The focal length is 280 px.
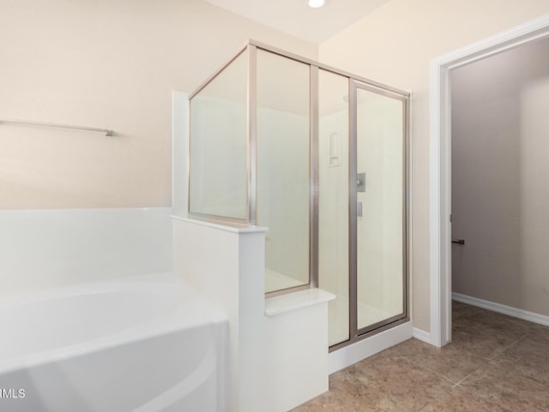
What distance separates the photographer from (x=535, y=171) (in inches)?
92.9

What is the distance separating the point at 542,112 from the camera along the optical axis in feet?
7.57

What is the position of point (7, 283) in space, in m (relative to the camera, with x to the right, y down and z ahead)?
(-1.57, 0.45, 1.60)

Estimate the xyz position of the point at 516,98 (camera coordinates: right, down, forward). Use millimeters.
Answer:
(2040, -905, 2444)

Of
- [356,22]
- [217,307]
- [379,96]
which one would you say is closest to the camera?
[217,307]

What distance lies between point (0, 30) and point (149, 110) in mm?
858

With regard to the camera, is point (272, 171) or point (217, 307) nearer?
point (217, 307)

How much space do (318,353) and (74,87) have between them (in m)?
2.17

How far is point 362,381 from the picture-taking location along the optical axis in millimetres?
1588

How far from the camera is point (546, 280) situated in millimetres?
2328

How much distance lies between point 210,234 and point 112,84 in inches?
50.8

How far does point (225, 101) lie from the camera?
70.5 inches

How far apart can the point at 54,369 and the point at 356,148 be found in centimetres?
193

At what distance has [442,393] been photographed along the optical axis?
1481 millimetres

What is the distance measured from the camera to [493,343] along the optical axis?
2.00 m

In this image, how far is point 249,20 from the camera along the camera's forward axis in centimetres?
248

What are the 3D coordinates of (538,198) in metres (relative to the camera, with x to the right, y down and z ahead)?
(2.13, -0.06, 2.34)

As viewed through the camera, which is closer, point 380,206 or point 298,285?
point 298,285

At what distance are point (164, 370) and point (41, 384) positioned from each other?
1.36ft

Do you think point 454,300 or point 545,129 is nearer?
point 545,129

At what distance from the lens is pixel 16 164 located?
1.61 m

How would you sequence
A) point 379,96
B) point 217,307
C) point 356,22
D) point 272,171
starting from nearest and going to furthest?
point 217,307 → point 272,171 → point 379,96 → point 356,22

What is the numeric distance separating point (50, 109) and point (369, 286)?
2415 millimetres
